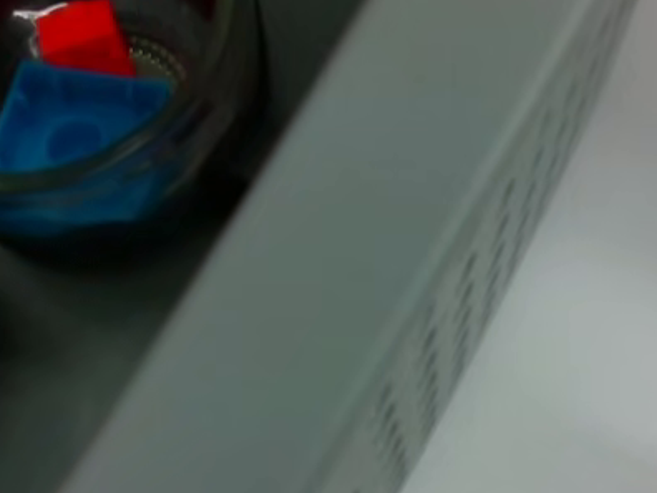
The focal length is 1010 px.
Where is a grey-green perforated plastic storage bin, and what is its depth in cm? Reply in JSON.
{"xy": [213, 414], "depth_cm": 5.1}
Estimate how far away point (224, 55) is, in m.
0.173
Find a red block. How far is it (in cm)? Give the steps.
Location: (80, 37)
Edge pixels: (40, 47), (122, 35)
Size in pixels = sqrt((122 - 40)**2 + (47 - 35)**2) = 83 px
Physical size ~ 1.7 cm
Distance = focal length * physical size / size in pixels = 1010 * 1.7 / 83 = 20.7 cm
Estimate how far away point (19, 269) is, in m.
0.216
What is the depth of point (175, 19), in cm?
21.4
